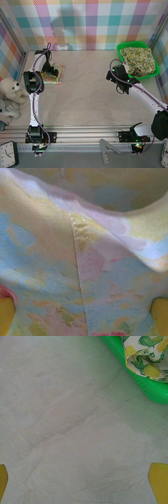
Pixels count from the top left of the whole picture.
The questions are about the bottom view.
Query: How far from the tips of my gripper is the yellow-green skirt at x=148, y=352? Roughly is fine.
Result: Roughly 14 centimeters.
